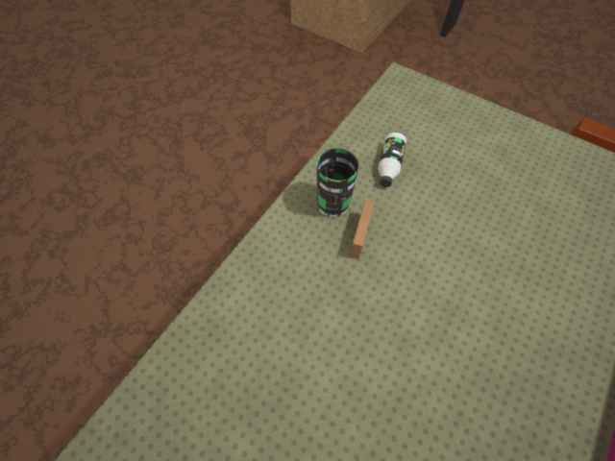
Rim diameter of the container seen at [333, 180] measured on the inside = 8.6 cm
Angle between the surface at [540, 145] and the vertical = 90°
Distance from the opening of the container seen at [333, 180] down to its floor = 14.9 cm
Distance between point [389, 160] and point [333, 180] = 14.9 cm
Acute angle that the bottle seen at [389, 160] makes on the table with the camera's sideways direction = 73°
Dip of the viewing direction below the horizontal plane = 61°
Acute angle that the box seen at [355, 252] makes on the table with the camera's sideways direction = 73°
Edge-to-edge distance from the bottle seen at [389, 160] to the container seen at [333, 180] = 8.5 cm
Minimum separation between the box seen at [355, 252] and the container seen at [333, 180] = 3.2 cm
